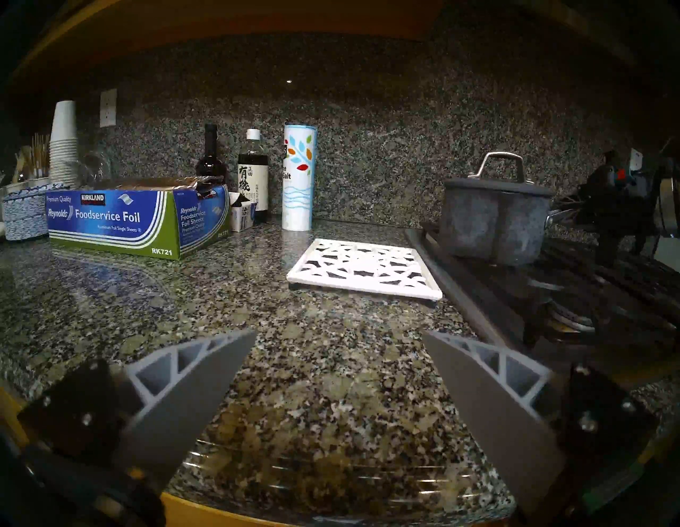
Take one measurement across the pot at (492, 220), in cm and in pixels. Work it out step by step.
Physical size: about 13.2 cm
Edge pixels: (444, 197), (546, 215)
Size in the image = sqrt((546 - 444)^2 + (215 - 197)^2) = 104 px
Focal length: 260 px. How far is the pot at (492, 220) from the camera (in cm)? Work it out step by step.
Depth = focal length * physical size / size in the image = 260 * 13.2 / 104 = 33.0 cm
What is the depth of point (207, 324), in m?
0.219
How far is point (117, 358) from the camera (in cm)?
16.4
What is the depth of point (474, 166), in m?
0.621
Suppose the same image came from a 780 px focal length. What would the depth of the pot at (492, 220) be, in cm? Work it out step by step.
Depth = focal length * physical size / size in the image = 780 * 13.2 / 104 = 99.0 cm
